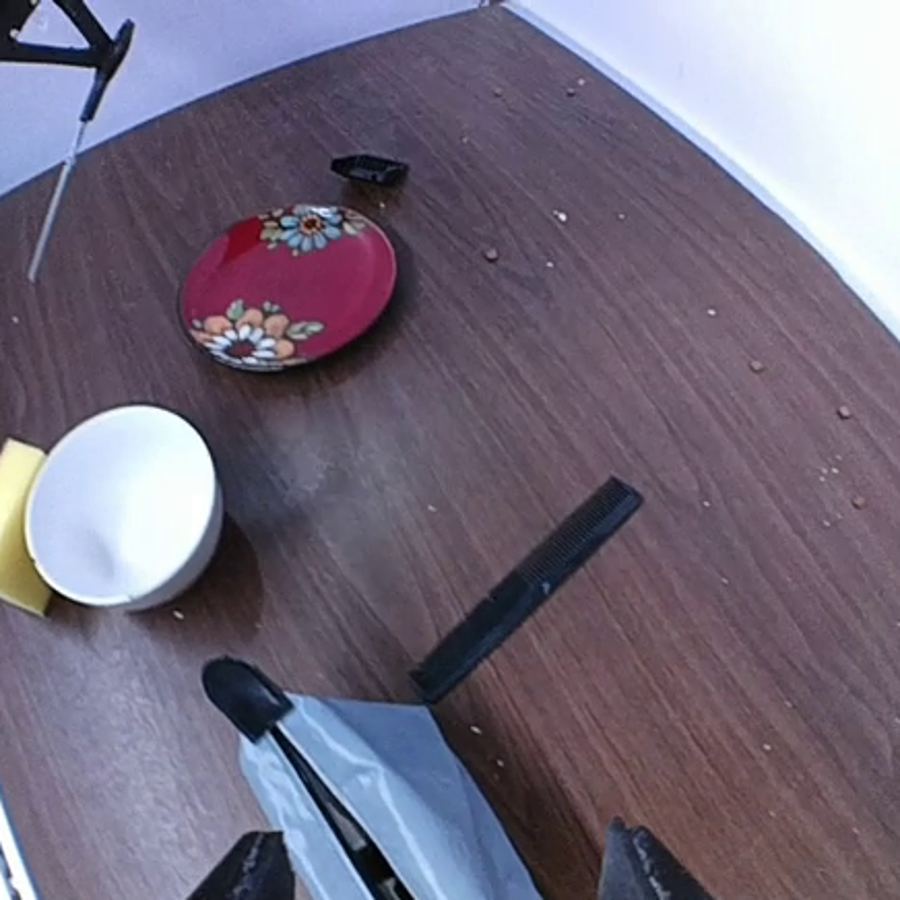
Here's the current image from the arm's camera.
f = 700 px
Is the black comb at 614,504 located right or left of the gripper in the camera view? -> Right
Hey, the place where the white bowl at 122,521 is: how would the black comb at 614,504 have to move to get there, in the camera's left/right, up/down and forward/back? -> Left by 296 millimetres, down by 10 millimetres, back by 6 millimetres
